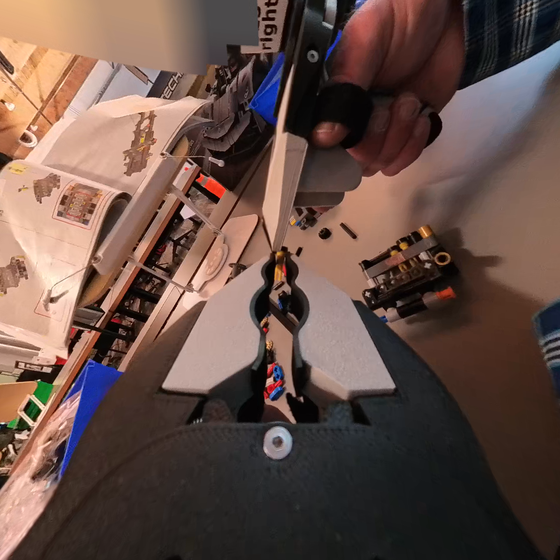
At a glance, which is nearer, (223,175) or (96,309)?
(223,175)

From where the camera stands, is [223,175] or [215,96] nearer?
[215,96]

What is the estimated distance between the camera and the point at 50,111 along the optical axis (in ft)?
15.533

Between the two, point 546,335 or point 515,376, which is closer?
point 546,335

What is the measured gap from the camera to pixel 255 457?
47 millimetres

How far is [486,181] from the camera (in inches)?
6.81

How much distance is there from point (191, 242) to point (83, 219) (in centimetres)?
388.9

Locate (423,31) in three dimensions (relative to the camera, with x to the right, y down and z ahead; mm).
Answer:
(82, -142, 135)

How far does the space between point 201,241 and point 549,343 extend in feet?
2.198

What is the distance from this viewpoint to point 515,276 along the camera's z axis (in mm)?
137

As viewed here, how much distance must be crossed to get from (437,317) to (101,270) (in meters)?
0.397

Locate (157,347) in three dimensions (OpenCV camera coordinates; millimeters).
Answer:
(-39, 21, 75)

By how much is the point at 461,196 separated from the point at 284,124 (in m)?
0.150

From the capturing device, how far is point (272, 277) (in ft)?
0.420

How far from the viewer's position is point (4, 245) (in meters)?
0.334

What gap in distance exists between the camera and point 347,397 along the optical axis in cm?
6.2

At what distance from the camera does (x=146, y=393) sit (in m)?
0.062

